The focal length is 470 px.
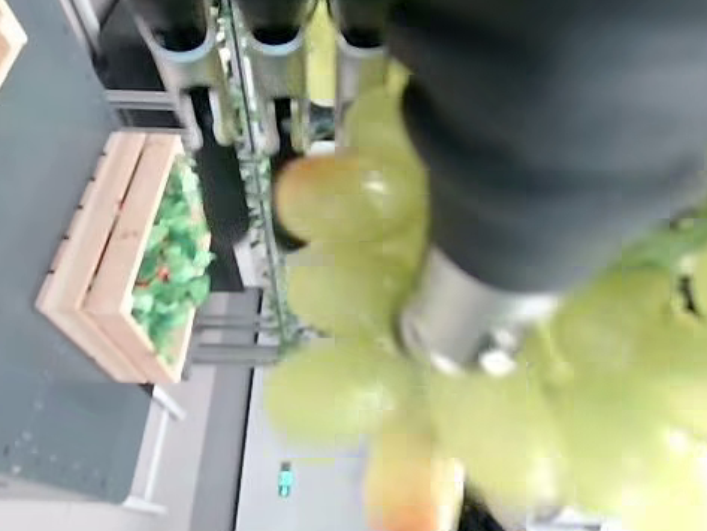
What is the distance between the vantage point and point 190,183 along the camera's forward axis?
83.3 cm

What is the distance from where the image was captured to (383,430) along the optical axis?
0.350ft

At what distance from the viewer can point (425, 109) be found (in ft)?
0.206

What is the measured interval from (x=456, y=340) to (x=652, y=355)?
4.0cm

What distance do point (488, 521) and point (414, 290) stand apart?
0.241 metres

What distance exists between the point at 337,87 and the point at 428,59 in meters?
0.070

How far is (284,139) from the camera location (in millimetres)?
129

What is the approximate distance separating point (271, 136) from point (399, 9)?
75 mm

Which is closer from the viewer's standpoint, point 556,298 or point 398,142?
point 556,298

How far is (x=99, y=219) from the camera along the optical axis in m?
0.654

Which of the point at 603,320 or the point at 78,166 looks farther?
the point at 78,166

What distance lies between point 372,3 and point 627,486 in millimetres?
102

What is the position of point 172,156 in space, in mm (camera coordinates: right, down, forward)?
(-294, -177, 760)

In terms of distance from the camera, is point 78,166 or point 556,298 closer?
point 556,298

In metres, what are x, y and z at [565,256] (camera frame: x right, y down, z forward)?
(0.029, -0.001, 0.066)

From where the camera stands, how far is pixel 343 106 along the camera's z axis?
0.399ft

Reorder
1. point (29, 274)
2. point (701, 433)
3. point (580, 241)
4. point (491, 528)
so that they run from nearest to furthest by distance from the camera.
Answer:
point (580, 241), point (701, 433), point (491, 528), point (29, 274)

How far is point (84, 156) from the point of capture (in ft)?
2.277

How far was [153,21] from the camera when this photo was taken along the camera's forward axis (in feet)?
0.309

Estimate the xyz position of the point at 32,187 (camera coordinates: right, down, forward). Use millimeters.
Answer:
(-390, -94, 566)

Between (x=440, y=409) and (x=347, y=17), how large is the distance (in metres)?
0.090

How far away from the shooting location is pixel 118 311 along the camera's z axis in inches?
22.33

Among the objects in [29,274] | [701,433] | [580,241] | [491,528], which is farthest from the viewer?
[29,274]
